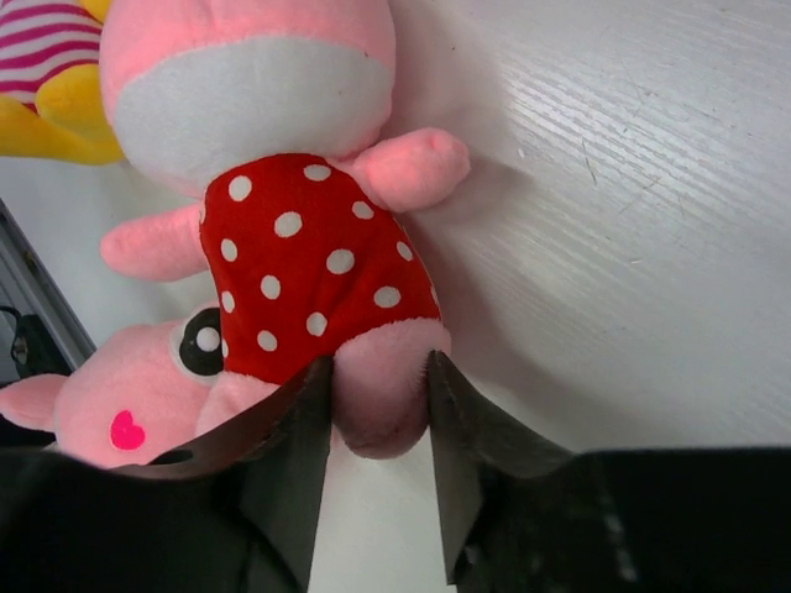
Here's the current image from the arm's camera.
Let me know whether the red polka-dot belly exceeds 10 cm in width. Answer yes or no.
=> no
Next, the distance between the toy at pixel (x=245, y=104) and the red polka-dot belly at pixel (x=317, y=268).
=> approx. 5.1 cm
